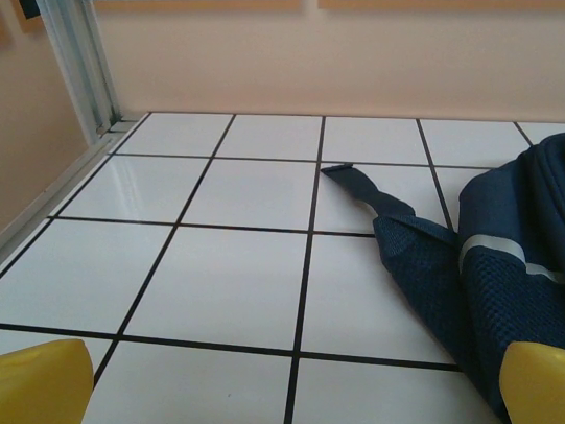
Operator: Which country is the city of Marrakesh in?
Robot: Marrakesh is in Morocco.
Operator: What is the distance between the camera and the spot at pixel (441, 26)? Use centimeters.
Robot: 41.9
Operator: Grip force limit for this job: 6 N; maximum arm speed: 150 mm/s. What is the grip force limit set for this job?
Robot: The grip force limit is 6 N.
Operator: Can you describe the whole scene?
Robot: A surface of glossy white tiles with dark grout lines stretches back to a pale peach-coloured wall. A dark blue fabric item with a light grey stripe lies on the right, with a strap trailing from it. Yellow gripper fingertips poke into view at the two lower corners, and a pale frame or rail runs along the left side.
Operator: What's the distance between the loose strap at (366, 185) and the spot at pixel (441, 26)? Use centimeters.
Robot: 21.1
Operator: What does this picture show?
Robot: It shows a dark blue fabric item with a strap lying on a white tiled surface, with two yellow gripper fingertips at the bottom corners.
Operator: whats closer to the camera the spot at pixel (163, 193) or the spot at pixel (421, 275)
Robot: spot at pixel (421, 275)
